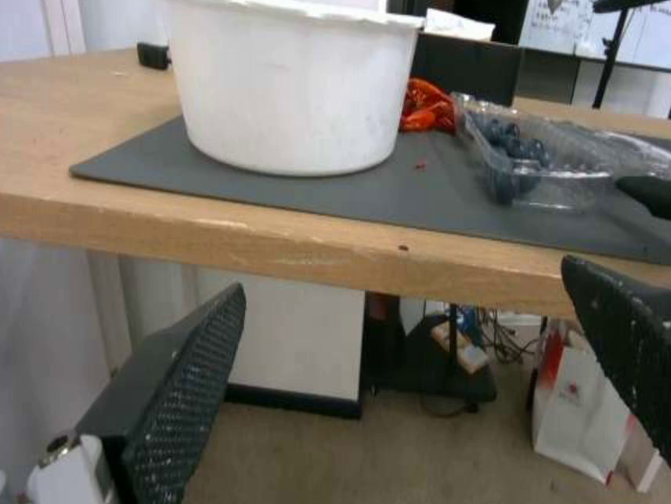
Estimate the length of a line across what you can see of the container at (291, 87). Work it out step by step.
True size ~ 17.7 cm
Endpoints: (175, 71), (402, 103)
Size in pixels = sqrt((402 - 175)**2 + (103 - 71)**2) = 229 px
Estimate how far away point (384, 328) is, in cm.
130.5
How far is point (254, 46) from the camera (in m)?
0.240
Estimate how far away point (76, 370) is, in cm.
82.6
